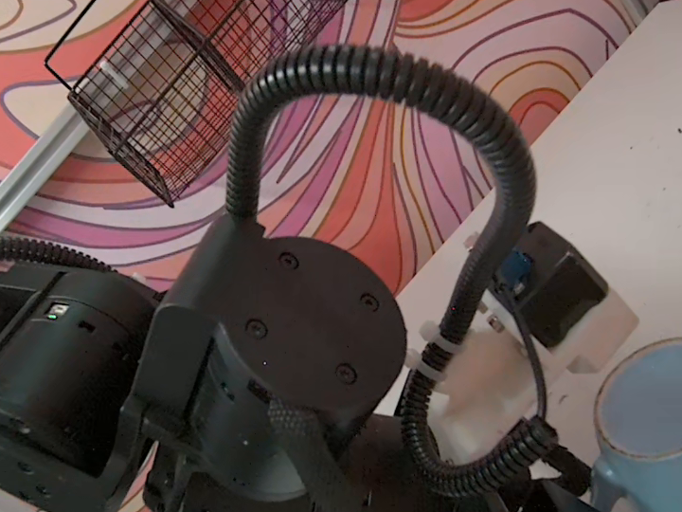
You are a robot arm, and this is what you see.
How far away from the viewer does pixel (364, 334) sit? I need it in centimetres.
18.6 cm
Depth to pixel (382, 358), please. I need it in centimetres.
18.2 cm
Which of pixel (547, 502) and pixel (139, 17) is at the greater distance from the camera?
Pixel (139, 17)
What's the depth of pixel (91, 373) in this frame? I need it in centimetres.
21.9 cm
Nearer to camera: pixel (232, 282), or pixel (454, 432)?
Pixel (232, 282)
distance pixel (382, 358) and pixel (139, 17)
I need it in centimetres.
55.0 cm
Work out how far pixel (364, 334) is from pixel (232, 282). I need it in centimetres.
4.1 cm
